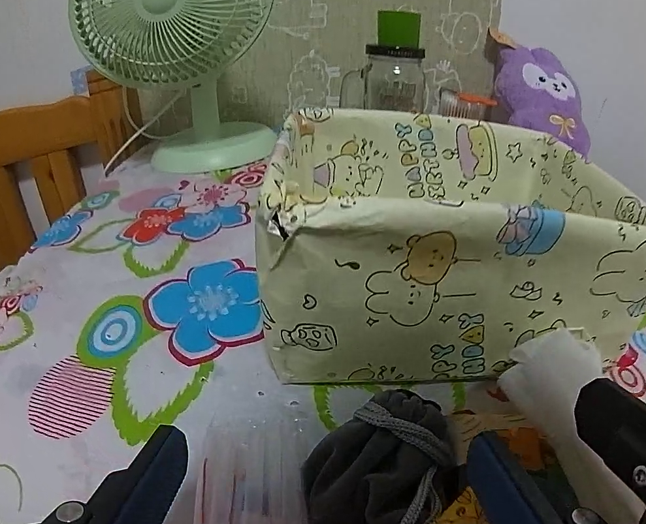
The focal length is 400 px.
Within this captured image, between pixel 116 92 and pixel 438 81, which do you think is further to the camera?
pixel 438 81

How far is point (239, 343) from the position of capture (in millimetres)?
216

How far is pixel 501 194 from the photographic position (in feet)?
0.926

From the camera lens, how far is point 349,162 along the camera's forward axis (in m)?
0.275

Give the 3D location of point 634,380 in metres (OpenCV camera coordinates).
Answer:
(0.193, 0.064, 0.185)

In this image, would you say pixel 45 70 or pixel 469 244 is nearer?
pixel 469 244

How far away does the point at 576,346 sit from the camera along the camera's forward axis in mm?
149

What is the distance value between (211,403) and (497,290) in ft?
0.464

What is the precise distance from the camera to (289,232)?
13.3 centimetres

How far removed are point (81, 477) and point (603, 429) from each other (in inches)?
7.93

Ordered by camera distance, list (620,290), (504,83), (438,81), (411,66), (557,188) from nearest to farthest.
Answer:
(620,290), (557,188), (411,66), (504,83), (438,81)

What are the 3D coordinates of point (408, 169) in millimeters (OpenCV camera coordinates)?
(60, -66, 275)

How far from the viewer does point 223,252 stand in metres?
0.294

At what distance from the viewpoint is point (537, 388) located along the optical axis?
0.399ft

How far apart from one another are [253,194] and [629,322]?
0.331 meters

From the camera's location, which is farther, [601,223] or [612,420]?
[601,223]

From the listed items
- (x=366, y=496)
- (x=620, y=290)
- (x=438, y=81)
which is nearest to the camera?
(x=366, y=496)

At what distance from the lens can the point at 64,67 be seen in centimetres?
51.7

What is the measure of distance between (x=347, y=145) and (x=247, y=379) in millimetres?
167

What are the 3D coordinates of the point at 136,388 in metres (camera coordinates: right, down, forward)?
(-0.099, 0.064, 0.188)

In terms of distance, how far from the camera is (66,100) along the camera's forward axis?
522 millimetres

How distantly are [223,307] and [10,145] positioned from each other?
0.645m

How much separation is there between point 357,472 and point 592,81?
0.730 meters
